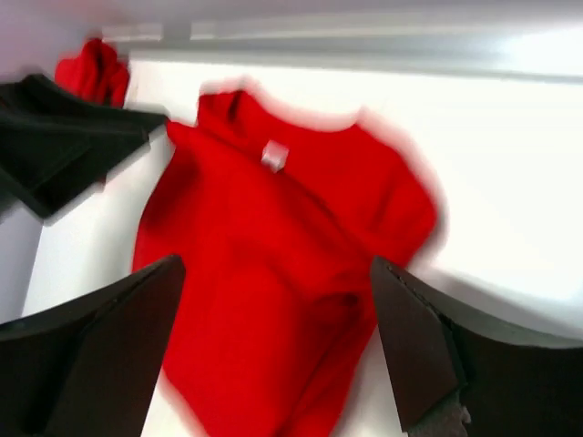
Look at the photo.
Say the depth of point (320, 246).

0.209 m

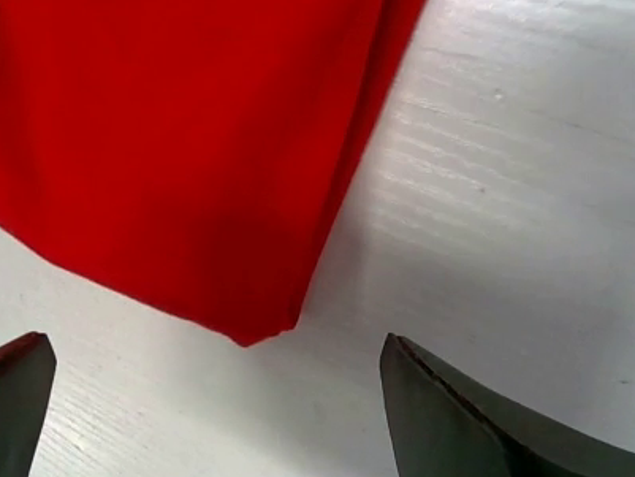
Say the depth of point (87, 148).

0.194 m

